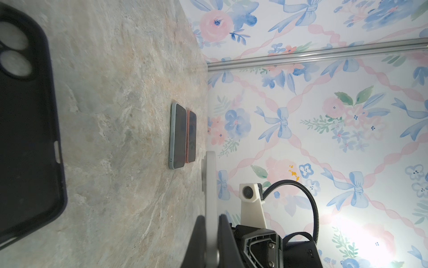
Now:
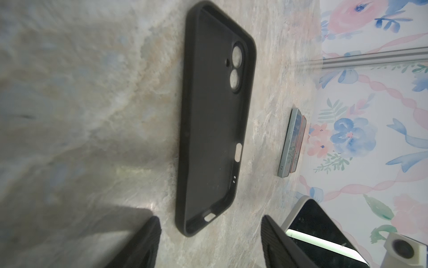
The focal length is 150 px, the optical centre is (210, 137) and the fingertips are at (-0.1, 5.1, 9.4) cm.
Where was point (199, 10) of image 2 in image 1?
out of view
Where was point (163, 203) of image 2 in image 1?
out of view
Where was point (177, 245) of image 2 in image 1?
out of view
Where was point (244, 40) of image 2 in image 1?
[16, 15]
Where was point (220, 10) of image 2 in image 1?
out of view
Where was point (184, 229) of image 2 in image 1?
out of view
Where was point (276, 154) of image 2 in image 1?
[160, 148]
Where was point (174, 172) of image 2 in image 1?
out of view
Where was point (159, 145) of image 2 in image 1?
out of view
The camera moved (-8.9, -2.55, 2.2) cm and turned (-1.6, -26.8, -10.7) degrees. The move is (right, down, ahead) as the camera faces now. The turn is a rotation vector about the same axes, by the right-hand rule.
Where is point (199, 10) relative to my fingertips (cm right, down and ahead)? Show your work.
In image 1: out of view, so can't triangulate
Depth ≈ 8.6 cm
Right of the camera ≈ -0.6 cm
Down from the camera ≈ -6.8 cm
Offset = (right, down, depth) − fingertips = (-0.6, -6.8, 8.6) − (-0.1, 5.1, 9.4) = (-0.5, -11.9, -0.8) cm
Would the fingertips close on that exact spot? no
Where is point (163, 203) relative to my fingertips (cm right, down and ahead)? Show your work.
In image 1: out of view, so can't triangulate
Depth ≈ 9.9 cm
Right of the camera ≈ -3.1 cm
Down from the camera ≈ 4.1 cm
Offset = (right, down, depth) − fingertips = (-3.1, 4.1, 9.9) − (-0.1, 5.1, 9.4) = (-3.0, -1.0, 0.5) cm
Would the fingertips close on that exact spot? maybe
